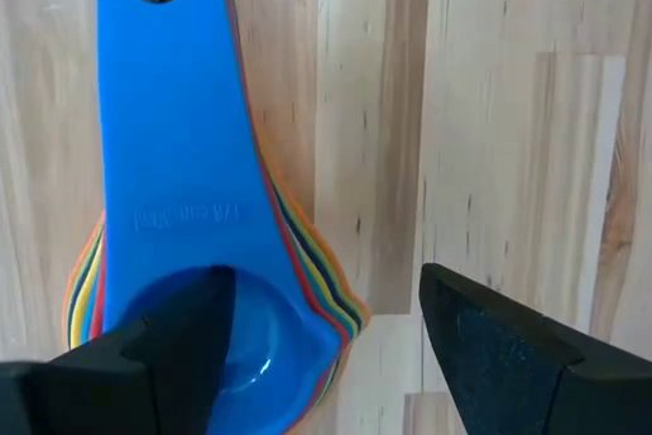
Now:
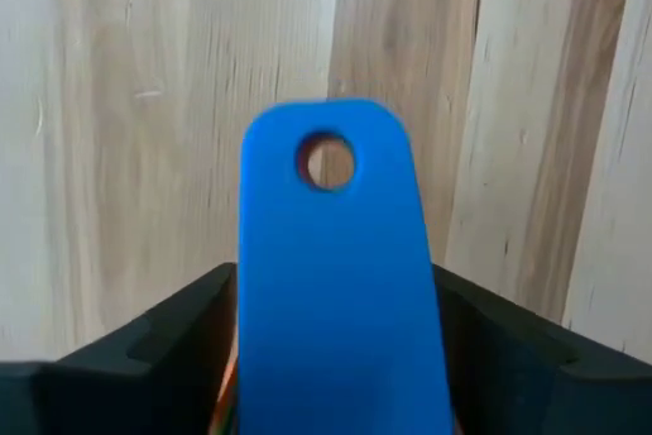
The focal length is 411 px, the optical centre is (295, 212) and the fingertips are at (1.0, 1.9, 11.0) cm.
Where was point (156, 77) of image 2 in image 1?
out of view
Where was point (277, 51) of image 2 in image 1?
out of view
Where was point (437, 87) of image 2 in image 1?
out of view
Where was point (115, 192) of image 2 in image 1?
[34, 93]
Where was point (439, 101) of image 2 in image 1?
[295, 1]
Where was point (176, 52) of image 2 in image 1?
out of view
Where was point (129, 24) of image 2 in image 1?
out of view
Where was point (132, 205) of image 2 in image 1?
[49, 104]
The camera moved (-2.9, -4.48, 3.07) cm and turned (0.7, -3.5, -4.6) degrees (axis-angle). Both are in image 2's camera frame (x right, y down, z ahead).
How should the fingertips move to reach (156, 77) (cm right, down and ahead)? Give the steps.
Match in image 1: out of view, so can't triangulate
Depth ≈ 12.5 cm
Right of the camera = (x - centre x) * depth / focal length = (156 - 295) * 12.5 / 411 = -4.2 cm
Down from the camera = (y - centre y) * depth / focal length = (77 - 212) * 12.5 / 411 = -4.1 cm
From the fingertips = (right, down, depth) - fingertips = (-4.2, -4.1, 12.5) - (1.0, 1.9, 11.0) = (-5.2, -6.0, 1.5) cm
Between the fingers? no
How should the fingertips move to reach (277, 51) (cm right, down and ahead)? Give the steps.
Match in image 1: out of view, so can't triangulate
Depth ≈ 12.5 cm
Right of the camera = (x - centre x) * depth / focal length = (277 - 295) * 12.5 / 411 = -0.5 cm
Down from the camera = (y - centre y) * depth / focal length = (51 - 212) * 12.5 / 411 = -4.9 cm
From the fingertips = (right, down, depth) - fingertips = (-0.5, -4.9, 12.5) - (1.0, 1.9, 11.0) = (-1.5, -6.8, 1.5) cm
Between the fingers? no
